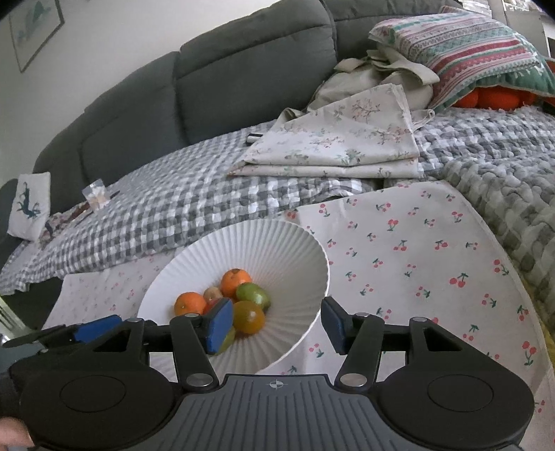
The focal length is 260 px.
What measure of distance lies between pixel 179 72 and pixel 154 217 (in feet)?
2.302

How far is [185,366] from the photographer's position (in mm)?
60

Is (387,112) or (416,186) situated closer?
(416,186)

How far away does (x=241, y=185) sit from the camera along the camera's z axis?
41.4 centimetres

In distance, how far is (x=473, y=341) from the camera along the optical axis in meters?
0.143

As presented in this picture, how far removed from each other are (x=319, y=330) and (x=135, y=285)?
308 millimetres

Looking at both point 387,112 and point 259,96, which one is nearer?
point 387,112

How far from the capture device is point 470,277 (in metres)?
0.178

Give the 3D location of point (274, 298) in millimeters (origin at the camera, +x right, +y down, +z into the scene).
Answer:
(-3, 73, 257)

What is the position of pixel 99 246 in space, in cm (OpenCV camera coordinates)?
(-38.0, 3.9, 46.5)

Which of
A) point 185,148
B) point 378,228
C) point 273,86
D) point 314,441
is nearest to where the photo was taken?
point 314,441

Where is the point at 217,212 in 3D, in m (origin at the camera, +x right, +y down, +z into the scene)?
(-0.093, -0.021, 0.402)

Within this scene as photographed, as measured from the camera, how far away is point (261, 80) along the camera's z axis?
0.730m

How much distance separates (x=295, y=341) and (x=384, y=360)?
0.070 meters

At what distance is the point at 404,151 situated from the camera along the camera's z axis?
0.324 metres

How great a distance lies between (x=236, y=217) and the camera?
1.260 feet

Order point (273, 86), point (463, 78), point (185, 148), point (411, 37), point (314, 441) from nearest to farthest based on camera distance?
point (314, 441), point (463, 78), point (411, 37), point (273, 86), point (185, 148)

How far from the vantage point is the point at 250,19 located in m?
0.703

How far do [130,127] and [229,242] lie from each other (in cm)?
87.1

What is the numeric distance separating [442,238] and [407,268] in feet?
0.164

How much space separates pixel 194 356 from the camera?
2.55 inches

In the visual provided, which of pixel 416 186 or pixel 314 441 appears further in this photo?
pixel 416 186

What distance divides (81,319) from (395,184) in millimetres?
557
